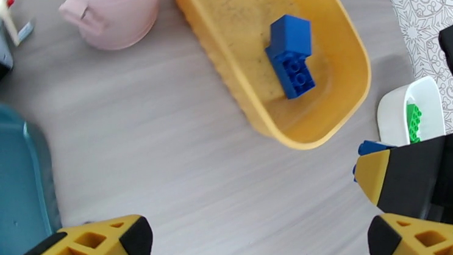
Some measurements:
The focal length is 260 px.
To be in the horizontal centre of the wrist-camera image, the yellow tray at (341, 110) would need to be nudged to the left.
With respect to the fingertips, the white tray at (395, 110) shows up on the right side of the frame.
